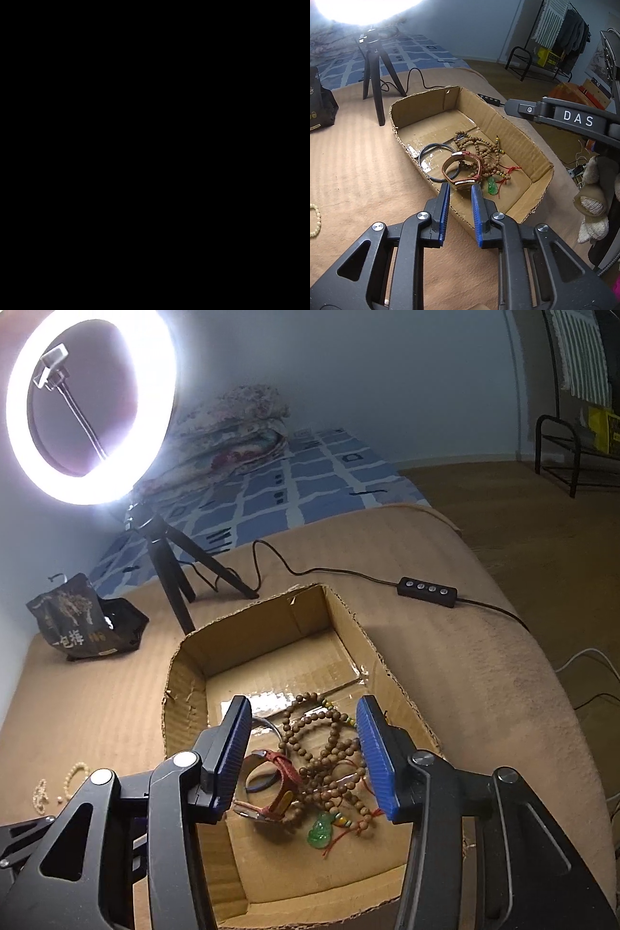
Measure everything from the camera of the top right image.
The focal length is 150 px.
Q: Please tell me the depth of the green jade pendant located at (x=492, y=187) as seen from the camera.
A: ~22.7 centimeters
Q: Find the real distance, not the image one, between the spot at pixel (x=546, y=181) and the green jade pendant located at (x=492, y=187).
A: ~8.9 centimeters
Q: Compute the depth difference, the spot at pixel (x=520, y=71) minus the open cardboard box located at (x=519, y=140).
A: ~146.4 centimeters
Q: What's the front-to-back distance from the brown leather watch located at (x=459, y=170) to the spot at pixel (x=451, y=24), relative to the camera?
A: ~85.0 centimeters
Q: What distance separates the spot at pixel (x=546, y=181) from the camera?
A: ~20.5 centimeters
